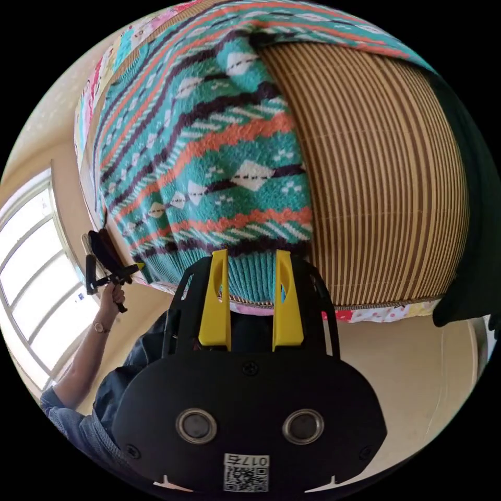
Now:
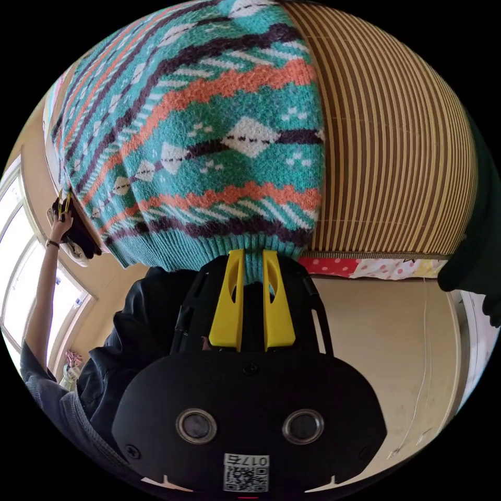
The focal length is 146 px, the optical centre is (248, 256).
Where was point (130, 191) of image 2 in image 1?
[164, 215]
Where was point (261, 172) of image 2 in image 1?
[263, 201]
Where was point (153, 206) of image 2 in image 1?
[183, 228]
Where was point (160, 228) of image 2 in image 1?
[188, 247]
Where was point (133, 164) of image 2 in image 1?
[169, 194]
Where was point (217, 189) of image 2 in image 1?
[229, 217]
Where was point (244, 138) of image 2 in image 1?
[247, 176]
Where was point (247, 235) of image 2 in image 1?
[256, 254]
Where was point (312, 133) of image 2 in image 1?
[299, 166]
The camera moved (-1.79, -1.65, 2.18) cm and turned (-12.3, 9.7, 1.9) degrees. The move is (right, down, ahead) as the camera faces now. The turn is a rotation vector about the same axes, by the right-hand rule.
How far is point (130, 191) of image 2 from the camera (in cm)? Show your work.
Match in image 1: (164, 215)
Lens distortion: too large to triangulate
Depth ≈ 13.7 cm
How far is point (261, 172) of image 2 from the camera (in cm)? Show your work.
Match in image 1: (263, 201)
Lens distortion: too large to triangulate
Depth ≈ 9.2 cm
